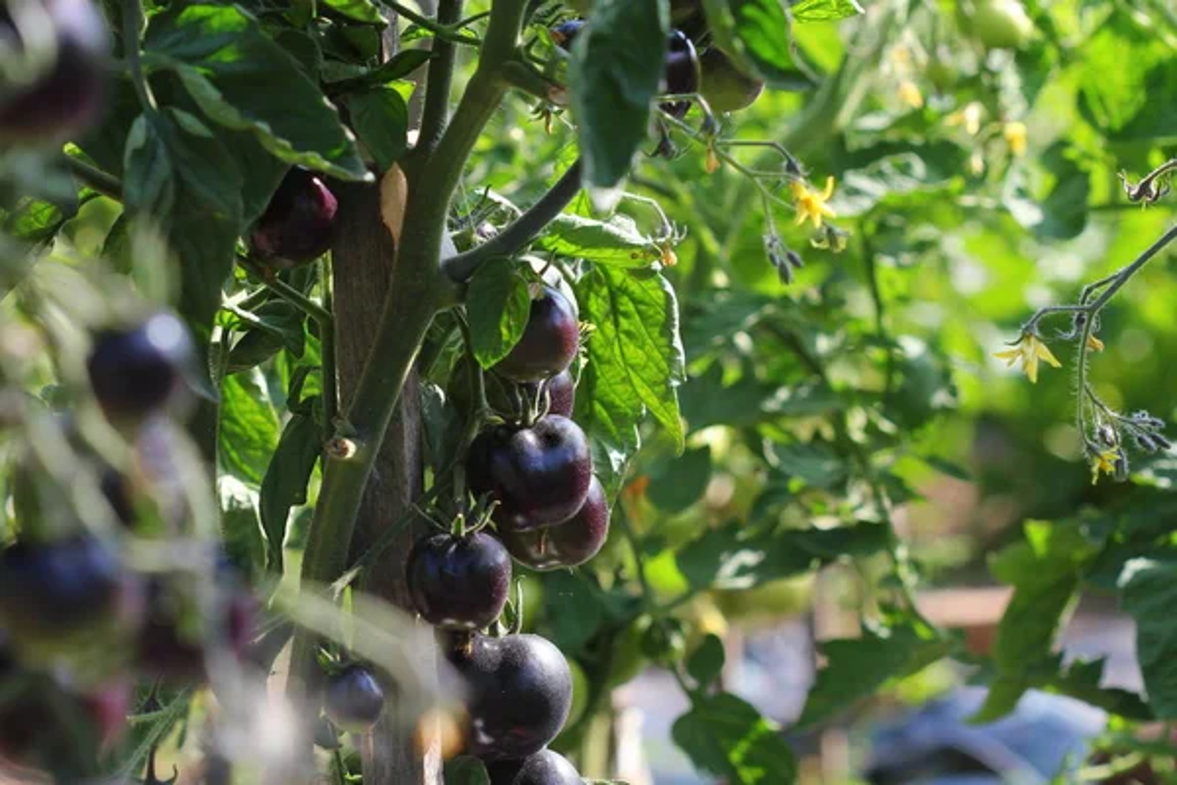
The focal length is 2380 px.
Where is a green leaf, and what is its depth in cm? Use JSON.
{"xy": [191, 207], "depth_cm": 79.7}
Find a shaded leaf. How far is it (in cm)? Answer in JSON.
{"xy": [632, 350], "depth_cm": 97.7}
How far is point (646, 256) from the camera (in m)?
0.953
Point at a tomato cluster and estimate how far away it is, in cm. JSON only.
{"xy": [524, 532], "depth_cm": 95.1}
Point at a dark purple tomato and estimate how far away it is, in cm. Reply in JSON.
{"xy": [512, 695], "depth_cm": 95.0}
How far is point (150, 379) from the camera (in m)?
0.655
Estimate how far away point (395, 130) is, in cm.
91.5
